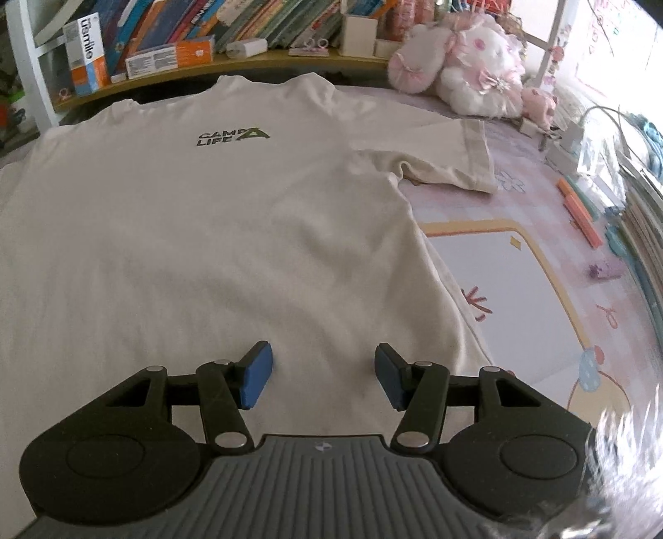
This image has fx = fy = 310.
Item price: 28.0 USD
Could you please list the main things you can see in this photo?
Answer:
A cream T-shirt, a row of books on a shelf, pink and white plush toys, small boxes, a pink checked surface and a black gripper.
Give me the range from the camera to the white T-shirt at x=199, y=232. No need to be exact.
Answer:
Roughly 22 cm.
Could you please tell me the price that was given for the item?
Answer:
28.0 USD
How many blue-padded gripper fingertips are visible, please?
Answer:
Two fingertips
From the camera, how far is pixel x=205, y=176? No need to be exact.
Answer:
Roughly 26 cm from the viewpoint.
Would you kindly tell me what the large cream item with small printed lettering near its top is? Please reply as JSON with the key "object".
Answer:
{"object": "T-shirt"}
